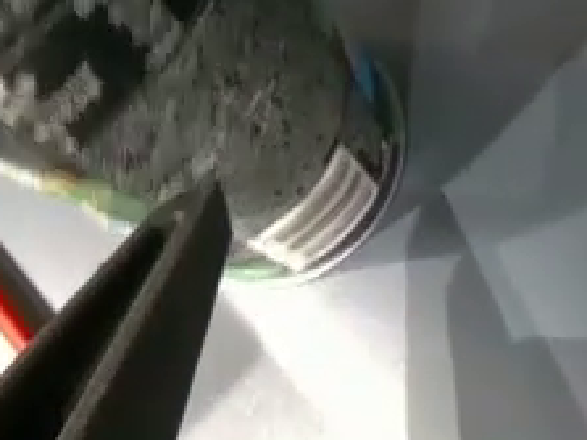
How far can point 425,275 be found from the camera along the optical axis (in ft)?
0.680

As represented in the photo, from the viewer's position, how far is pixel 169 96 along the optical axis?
127 mm

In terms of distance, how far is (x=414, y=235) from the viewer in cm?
21.1

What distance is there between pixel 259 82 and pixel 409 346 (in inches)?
3.49

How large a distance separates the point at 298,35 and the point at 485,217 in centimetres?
8.0

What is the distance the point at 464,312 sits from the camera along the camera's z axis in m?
0.202

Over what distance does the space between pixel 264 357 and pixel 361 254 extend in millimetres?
34

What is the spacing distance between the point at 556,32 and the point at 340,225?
0.253 feet

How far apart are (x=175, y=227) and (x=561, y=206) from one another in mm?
115

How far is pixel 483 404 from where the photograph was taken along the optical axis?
0.642ft

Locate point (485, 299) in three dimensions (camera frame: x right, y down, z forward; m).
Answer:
(0.046, 0.019, 0.201)

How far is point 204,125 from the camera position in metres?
0.137

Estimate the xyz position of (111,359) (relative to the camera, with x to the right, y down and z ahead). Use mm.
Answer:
(-18, 14, 94)

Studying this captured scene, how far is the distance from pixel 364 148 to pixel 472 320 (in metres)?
0.050

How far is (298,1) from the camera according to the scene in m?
0.147

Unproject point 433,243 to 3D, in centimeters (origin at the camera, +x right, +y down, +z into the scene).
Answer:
(3.4, 0.6, 20.9)

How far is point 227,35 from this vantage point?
12.9 cm

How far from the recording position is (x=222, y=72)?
132mm
